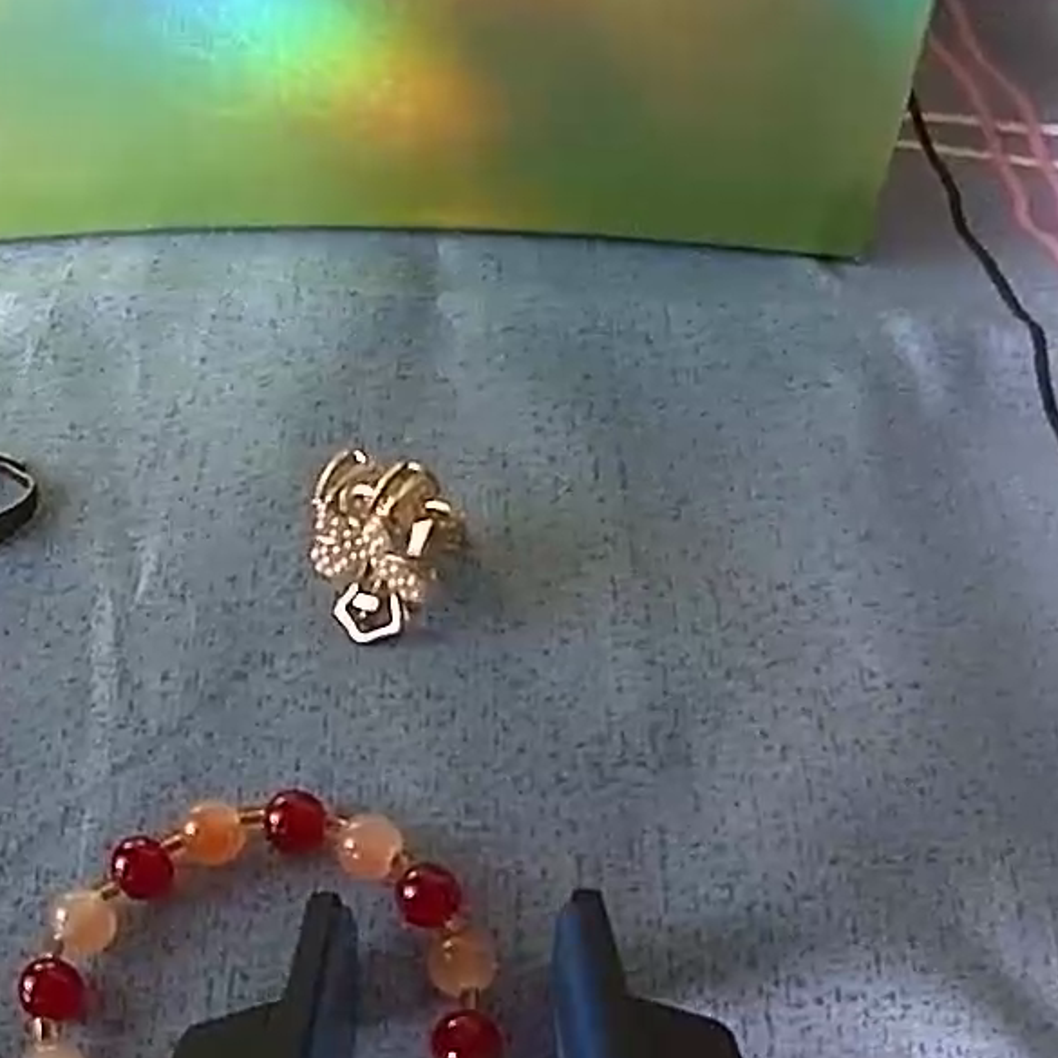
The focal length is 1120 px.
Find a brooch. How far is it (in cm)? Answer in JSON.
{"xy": [382, 547], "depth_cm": 14.8}
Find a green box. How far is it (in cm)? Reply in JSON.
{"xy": [283, 85], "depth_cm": 18.1}
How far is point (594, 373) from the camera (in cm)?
18.9
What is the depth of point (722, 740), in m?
0.148
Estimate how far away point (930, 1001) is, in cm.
12.6
